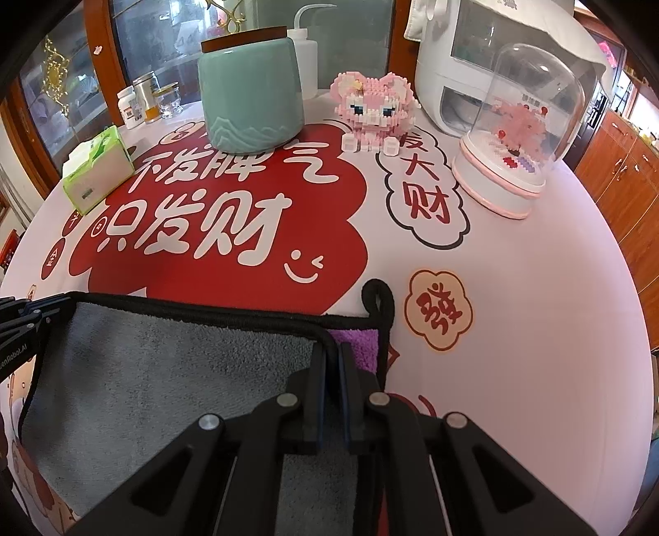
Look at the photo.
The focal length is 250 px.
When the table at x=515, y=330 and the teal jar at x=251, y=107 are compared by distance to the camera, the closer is the table.
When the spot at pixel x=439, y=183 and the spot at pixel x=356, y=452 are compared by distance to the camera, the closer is the spot at pixel x=356, y=452.
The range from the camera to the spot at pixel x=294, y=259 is 17.1 cm.
